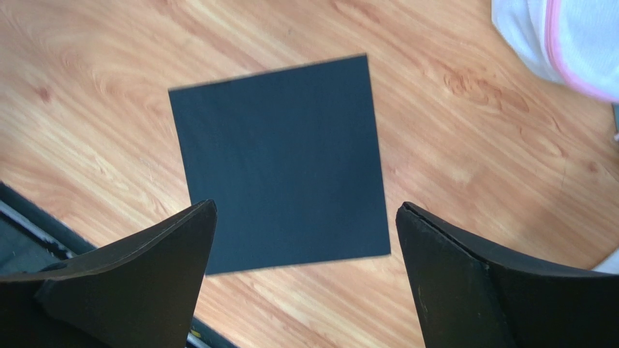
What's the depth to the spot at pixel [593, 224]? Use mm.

About 294 millimeters from the camera.

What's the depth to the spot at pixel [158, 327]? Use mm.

About 95 millimeters from the camera.

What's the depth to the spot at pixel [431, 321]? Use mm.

About 109 millimeters from the camera.

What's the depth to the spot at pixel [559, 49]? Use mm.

About 215 millimeters from the camera.

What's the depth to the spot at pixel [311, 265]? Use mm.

About 329 millimeters from the camera.

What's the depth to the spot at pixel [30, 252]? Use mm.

About 358 millimeters from the camera.

